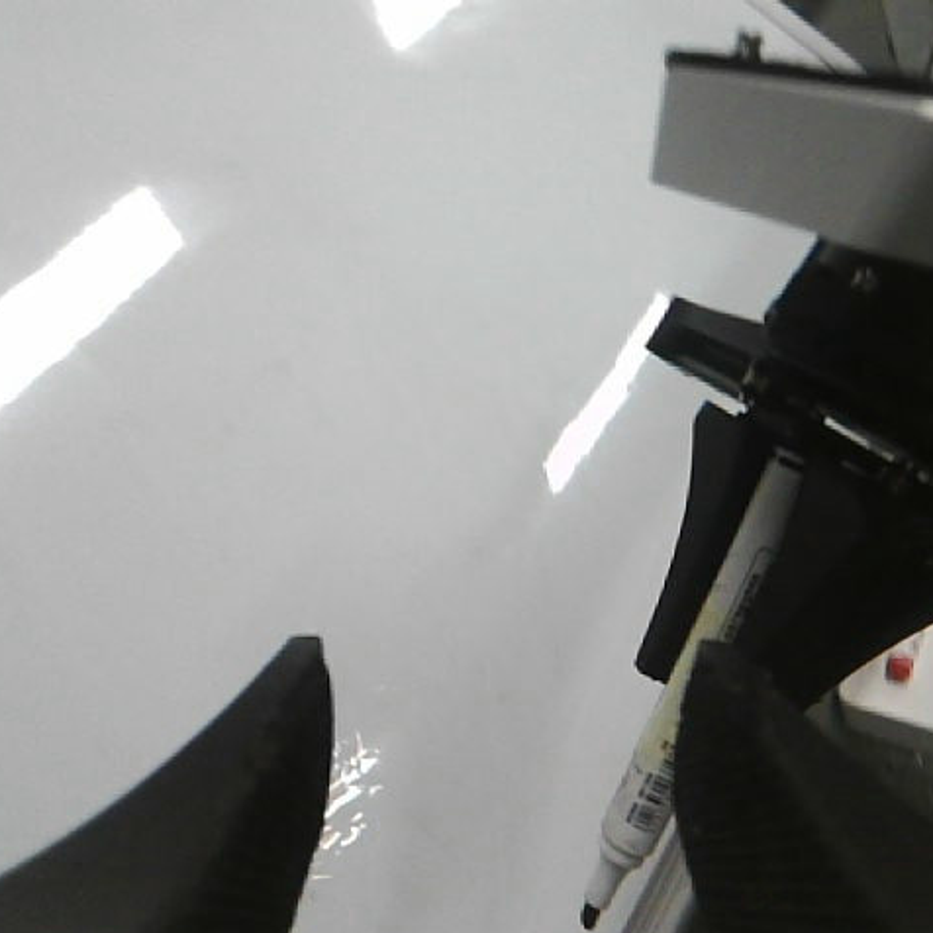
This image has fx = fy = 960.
(1) In the tool frame, what's the up-or-down component of the offset to the marker at (638,812) from the tool axis? Roughly is fine.
Solution: Should be 96 mm down.
(2) In image terms, is the marker at (638,812) left of the end effector?
Solution: nope
(3) Would the marker at (638,812) remain out ahead of the end effector after it moves 50 mm forward?
Solution: yep
